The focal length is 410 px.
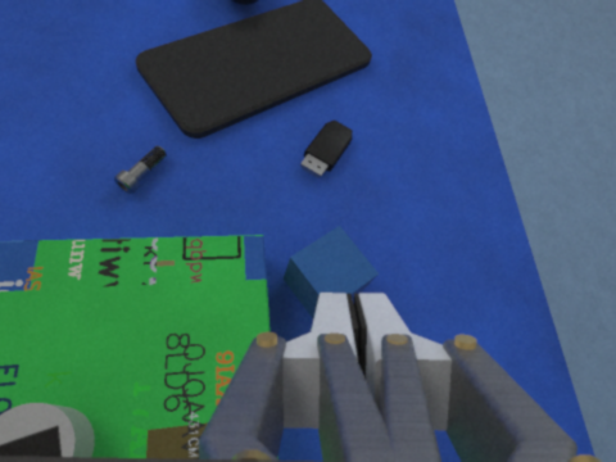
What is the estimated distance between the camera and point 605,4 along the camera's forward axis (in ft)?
7.005

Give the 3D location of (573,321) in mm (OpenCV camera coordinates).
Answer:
(834, 285, 1279)

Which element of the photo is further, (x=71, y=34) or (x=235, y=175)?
(x=71, y=34)

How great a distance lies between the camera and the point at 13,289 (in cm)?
16.8

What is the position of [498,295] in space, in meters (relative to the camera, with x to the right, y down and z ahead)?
(0.110, 0.037, 0.235)

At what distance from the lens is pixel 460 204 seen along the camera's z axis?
0.848 ft

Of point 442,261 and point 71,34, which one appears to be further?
point 71,34

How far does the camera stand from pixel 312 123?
0.267m

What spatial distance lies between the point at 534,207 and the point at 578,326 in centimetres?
42.6

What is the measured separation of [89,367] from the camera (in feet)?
0.526

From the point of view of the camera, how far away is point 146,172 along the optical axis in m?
0.224

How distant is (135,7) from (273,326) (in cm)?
23.9

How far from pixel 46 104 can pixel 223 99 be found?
0.100m

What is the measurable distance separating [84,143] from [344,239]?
0.156 m

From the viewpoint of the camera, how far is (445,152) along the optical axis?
0.905 ft

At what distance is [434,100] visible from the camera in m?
0.295
